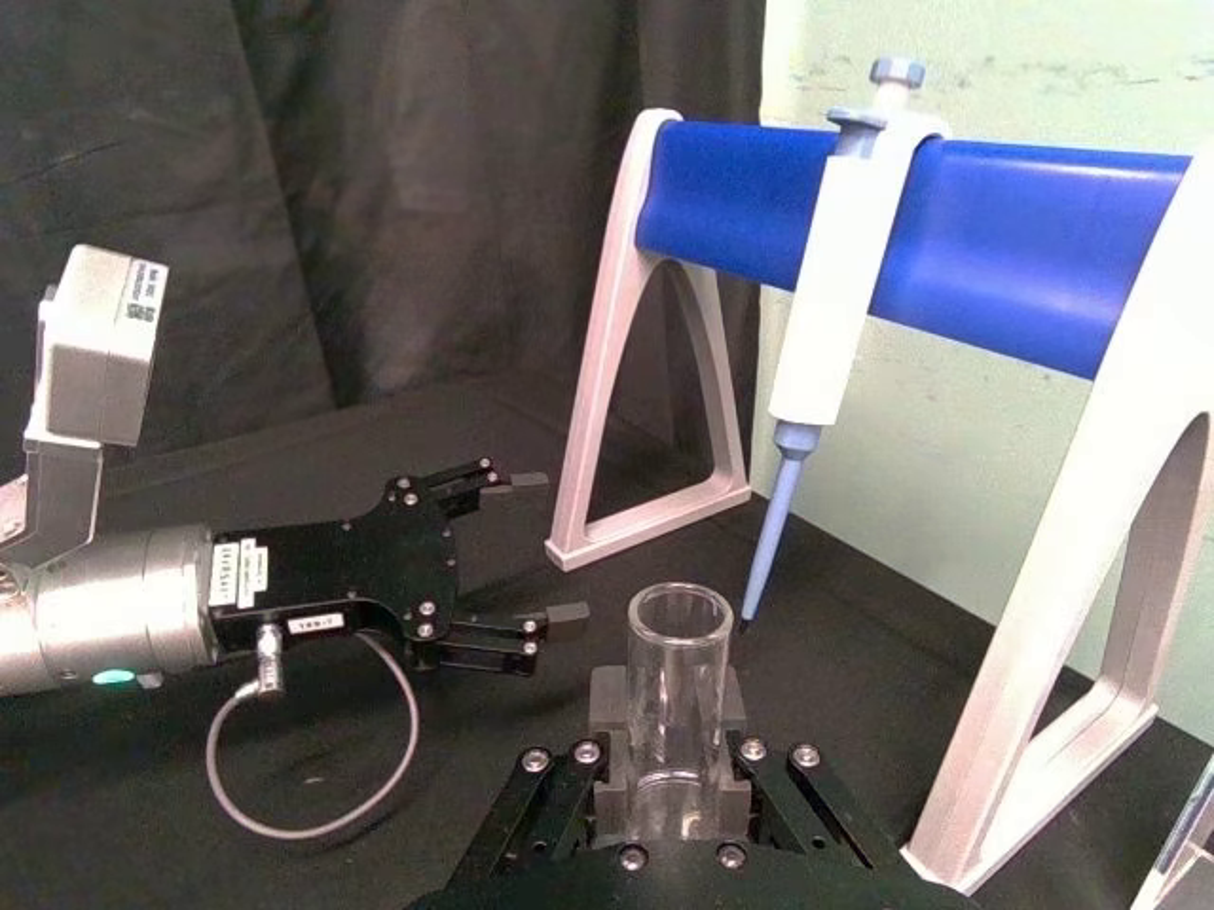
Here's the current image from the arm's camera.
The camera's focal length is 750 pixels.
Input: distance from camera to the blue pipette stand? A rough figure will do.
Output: 24cm
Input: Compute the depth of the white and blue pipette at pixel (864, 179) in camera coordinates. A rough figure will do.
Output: 27cm
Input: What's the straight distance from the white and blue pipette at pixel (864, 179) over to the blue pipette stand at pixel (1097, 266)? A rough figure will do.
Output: 8cm
